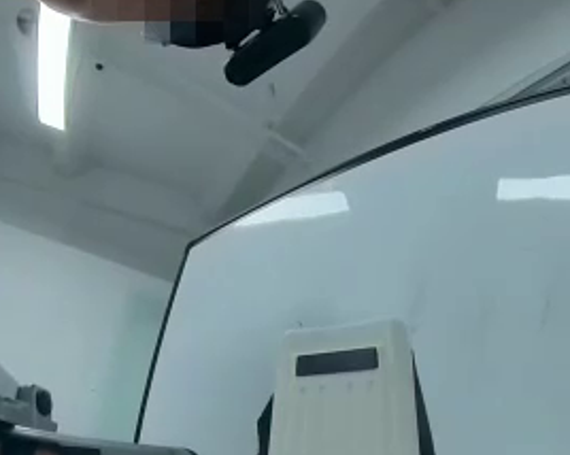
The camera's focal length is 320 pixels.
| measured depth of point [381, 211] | 0.396 m |
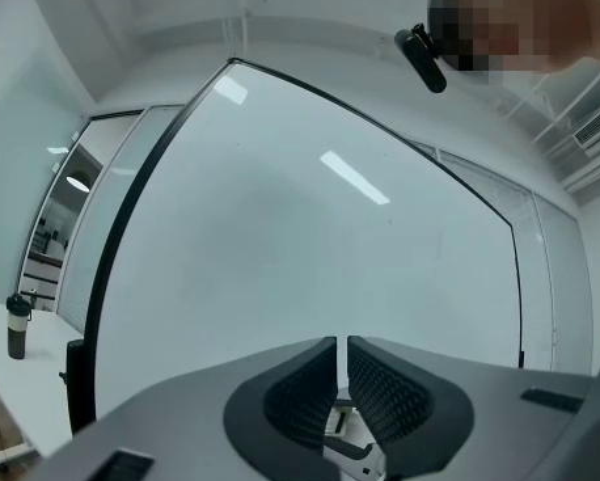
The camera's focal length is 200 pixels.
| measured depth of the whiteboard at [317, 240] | 0.298 m |
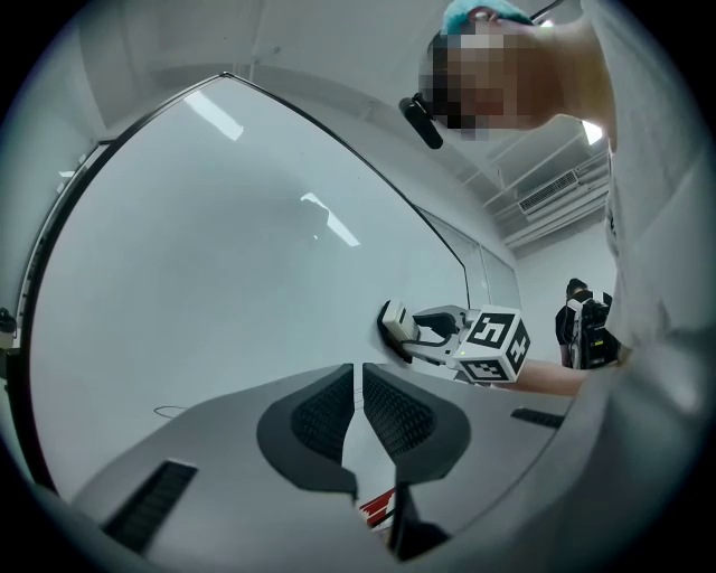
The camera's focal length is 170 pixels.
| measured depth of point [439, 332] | 0.305 m |
